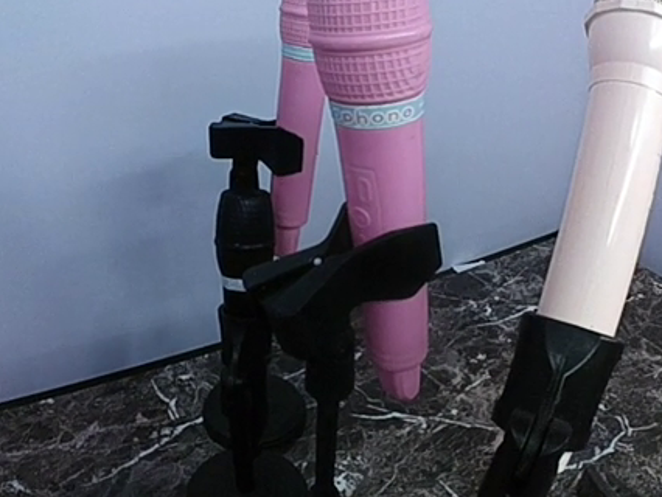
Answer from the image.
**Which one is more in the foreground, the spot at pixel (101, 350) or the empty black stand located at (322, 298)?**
The empty black stand located at (322, 298)

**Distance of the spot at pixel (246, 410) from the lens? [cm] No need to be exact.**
39cm

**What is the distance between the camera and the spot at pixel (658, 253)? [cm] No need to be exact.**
91cm

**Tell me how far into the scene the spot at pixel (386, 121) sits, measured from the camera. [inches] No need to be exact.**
7in

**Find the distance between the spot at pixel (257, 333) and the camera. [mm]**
390mm

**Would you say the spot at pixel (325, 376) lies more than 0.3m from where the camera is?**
No

